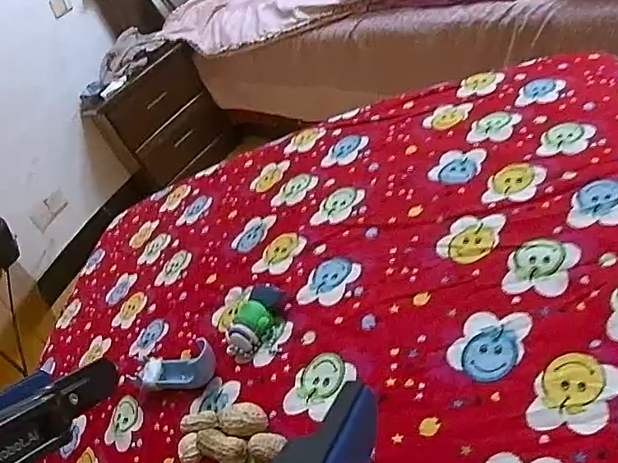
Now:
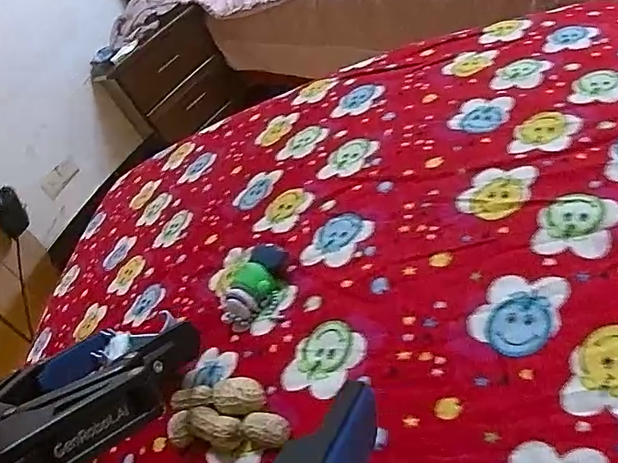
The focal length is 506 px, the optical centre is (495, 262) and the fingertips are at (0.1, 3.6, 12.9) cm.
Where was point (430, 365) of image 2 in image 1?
[413, 390]
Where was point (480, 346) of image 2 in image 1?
[456, 373]
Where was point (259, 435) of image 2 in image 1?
[263, 453]
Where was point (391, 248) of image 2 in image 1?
[378, 288]
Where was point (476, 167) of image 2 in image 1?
[452, 215]
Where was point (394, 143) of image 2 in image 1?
[378, 192]
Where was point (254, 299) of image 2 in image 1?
[255, 334]
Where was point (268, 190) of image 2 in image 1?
[263, 234]
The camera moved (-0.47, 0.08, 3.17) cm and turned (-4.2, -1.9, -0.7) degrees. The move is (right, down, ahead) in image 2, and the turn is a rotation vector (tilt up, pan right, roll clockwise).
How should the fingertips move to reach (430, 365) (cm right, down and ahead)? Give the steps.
Match in image 1: (413, 390)
Lens distortion: too large to triangulate
Depth by eye ≈ 19.5 cm
Right of the camera ≈ -2.6 cm
Down from the camera ≈ 4.1 cm
Offset = (right, down, depth) − fingertips = (-2.6, 4.1, 19.5) − (0.1, 3.6, 12.9) = (-2.7, 0.5, 6.6) cm
Between the fingers? no
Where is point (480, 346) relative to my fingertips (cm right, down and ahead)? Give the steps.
Match in image 1: (456, 373)
Lens distortion: too large to triangulate
Depth by eye ≈ 19.4 cm
Right of the camera = (x − centre x) × depth / focal length = (480 − 495) × 19.4 / 506 = -0.6 cm
Down from the camera = (y − centre y) × depth / focal length = (346 − 262) × 19.4 / 506 = 3.2 cm
Offset = (right, down, depth) − fingertips = (-0.6, 3.2, 19.4) − (0.1, 3.6, 12.9) = (-0.7, -0.4, 6.5) cm
Between the fingers? no
